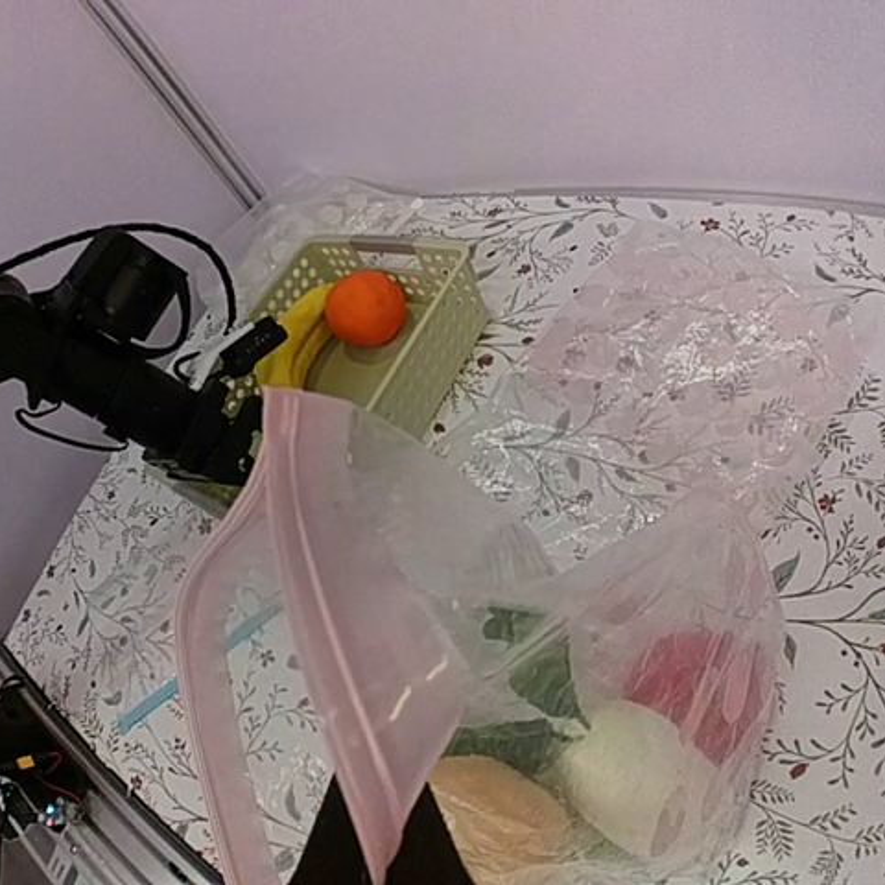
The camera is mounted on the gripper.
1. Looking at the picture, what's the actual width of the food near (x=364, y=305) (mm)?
74 mm
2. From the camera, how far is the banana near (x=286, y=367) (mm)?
583 mm
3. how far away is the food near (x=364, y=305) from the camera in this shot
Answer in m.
0.565 m
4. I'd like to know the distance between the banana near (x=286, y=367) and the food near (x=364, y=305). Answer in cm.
9.3 cm
